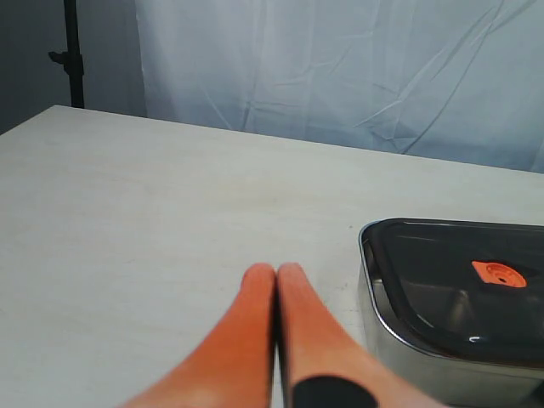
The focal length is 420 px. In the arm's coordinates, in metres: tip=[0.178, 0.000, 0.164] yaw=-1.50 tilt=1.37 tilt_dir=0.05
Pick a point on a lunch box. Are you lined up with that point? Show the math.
Lunch box: pixel (443, 361)
Going straight down, the gripper lands: below the image
Offset right in the image ~ 0.128 m
Offset up in the image ~ 0.085 m
Image right, in the arm's axes = (cos(yaw), sin(yaw)) = (cos(-1.50), sin(-1.50)) = (0.071, -0.997)
Image up, in the arm's axes = (-sin(yaw), cos(yaw)) = (0.997, 0.071)
Move = offset right * image right + offset up * image up = 0.128 * (0.071, -0.997) + 0.085 * (0.997, 0.071) = (0.094, -0.122) m
New position = tip + move = (0.178, 0.000) + (0.094, -0.122) = (0.272, -0.122) m
Length of the move = sqrt(0.094**2 + (-0.122)**2) = 0.154 m
Lined up (within 0.02 m)? 0.154 >= 0.02, so no
